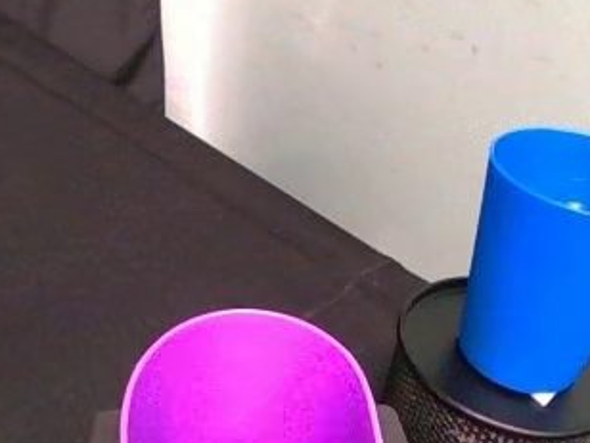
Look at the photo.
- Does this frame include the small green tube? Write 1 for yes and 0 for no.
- 0
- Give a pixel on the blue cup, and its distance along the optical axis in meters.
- (560, 256), 0.251 m
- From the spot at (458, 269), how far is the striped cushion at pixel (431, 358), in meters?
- no striped cushion in this image
